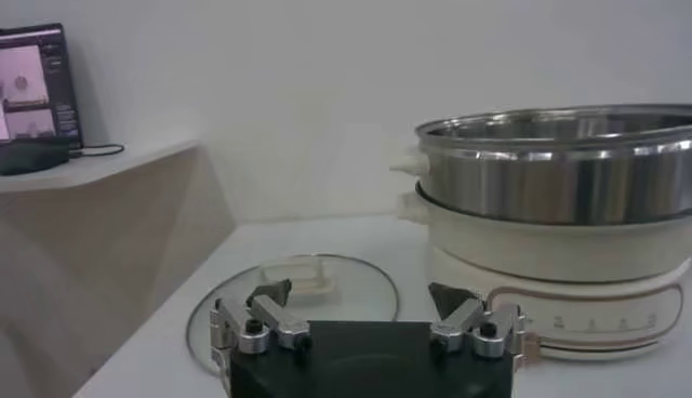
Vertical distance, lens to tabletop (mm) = 285
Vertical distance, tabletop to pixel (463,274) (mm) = 69
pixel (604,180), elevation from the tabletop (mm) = 189
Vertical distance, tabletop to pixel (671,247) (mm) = 120
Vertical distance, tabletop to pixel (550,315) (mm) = 55
